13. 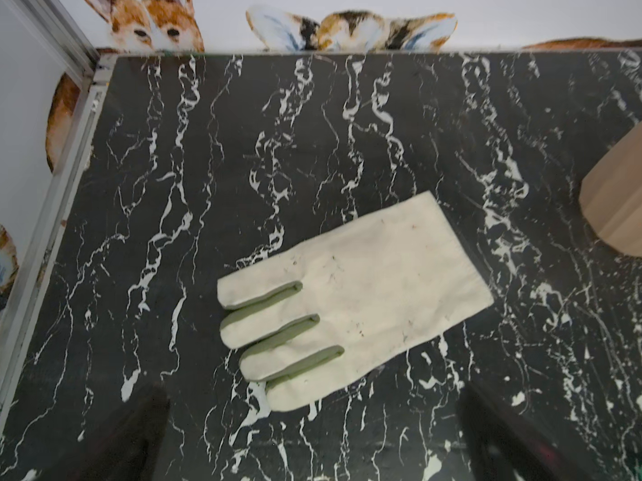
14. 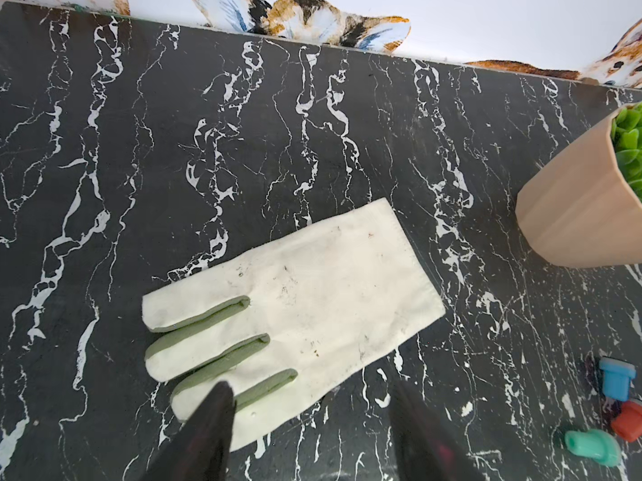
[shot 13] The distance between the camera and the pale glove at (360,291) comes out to 303 millimeters.
